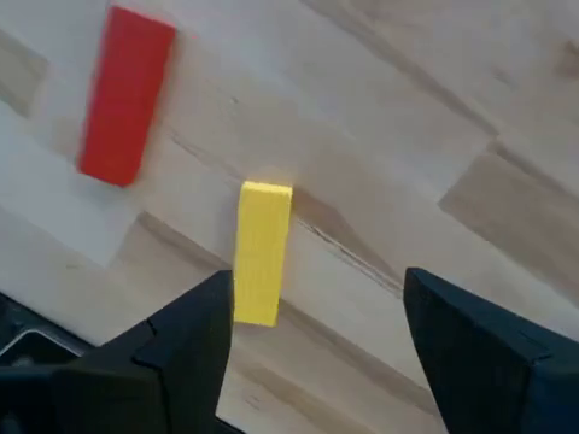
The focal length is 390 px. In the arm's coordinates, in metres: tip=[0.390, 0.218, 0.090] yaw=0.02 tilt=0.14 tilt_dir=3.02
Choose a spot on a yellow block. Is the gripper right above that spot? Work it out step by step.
Yellow block: pixel (267, 199)
Where the gripper would land: (334, 192)
Gap right in the picture ≈ -0.031 m
Gap up in the picture ≈ 0.000 m
Picture right, in the arm's axes = (cos(yaw), sin(yaw)) = (cos(0.02), sin(0.02)) = (1.000, 0.020)
Picture up, in the arm's axes = (-sin(yaw), cos(yaw)) = (-0.020, 1.000)
Move = gap right * picture right + gap up * picture up = -0.031 * (1.000, 0.020) + 0.000 * (-0.020, 1.000) = (-0.031, -0.001) m
Target = tip + move = (0.390, 0.218) + (-0.031, -0.001) = (0.359, 0.217) m
Distance to move = sqrt((-0.031)^2 + (-0.001)^2) = 0.031 m
Lined up (within 0.02 m)? 0.031 >= 0.02, so no
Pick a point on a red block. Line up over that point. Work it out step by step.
Red block: pixel (138, 40)
Where the gripper would land: (334, 192)
Gap right in the picture ≈ -0.086 m
Gap up in the picture ≈ 0.070 m
Picture right, in the arm's axes = (cos(yaw), sin(yaw)) = (cos(0.02), sin(0.02)) = (1.000, 0.020)
Picture up, in the arm's axes = (-sin(yaw), cos(yaw)) = (-0.020, 1.000)
Move = gap right * picture right + gap up * picture up = -0.086 * (1.000, 0.020) + 0.070 * (-0.020, 1.000) = (-0.087, 0.068) m
Target = tip + move = (0.390, 0.218) + (-0.087, 0.068) = (0.303, 0.286) m
Distance to move = sqrt((-0.087)^2 + 0.068^2) = 0.110 m
Lined up to begin with (within 0.02 m)? 0.110 >= 0.02, so no
